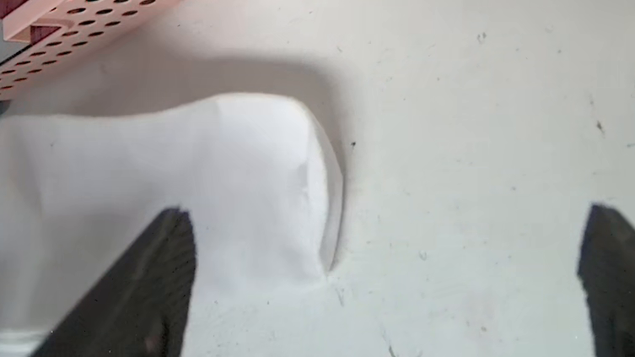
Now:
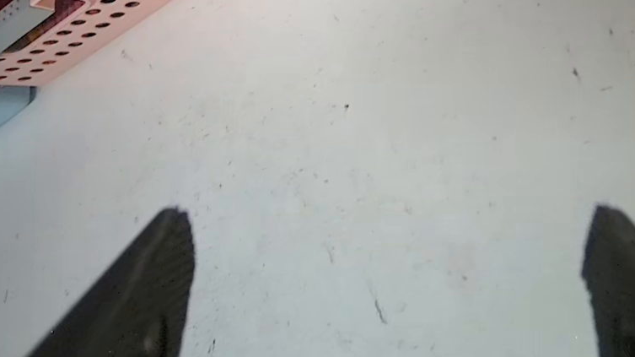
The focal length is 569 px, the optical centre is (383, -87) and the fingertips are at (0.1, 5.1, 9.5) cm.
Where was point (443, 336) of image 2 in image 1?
out of view
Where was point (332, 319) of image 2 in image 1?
out of view
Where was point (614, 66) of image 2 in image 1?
out of view
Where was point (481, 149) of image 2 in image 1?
[500, 199]
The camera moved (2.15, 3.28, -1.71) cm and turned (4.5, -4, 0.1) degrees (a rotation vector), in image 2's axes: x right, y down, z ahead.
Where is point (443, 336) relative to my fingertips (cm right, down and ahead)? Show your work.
Match in image 1: out of view, so can't triangulate
Estimated depth ~ 21.2 cm
Right of the camera ~ 2.2 cm
Down from the camera ~ 14.7 cm
From the fingertips = (right, down, depth) - fingertips = (2.2, 14.7, 21.2) - (0.1, 5.1, 9.5) = (2.1, 9.6, 11.7) cm
Would the fingertips close on that exact spot? no
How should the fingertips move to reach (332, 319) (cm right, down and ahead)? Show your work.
Match in image 1: out of view, so can't triangulate
Estimated depth ~ 23.9 cm
Right of the camera ~ -2.1 cm
Down from the camera ~ 16.0 cm
From the fingertips = (right, down, depth) - fingertips = (-2.1, 16.0, 23.9) - (0.1, 5.1, 9.5) = (-2.2, 10.9, 14.4) cm
Would the fingertips close on that exact spot? no
